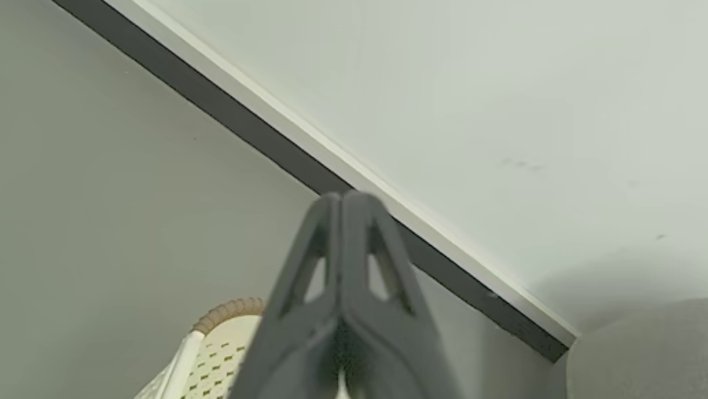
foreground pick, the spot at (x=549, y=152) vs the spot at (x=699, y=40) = spot at (x=699, y=40)
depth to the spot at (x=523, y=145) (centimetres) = 73
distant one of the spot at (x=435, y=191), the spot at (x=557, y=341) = spot at (x=557, y=341)
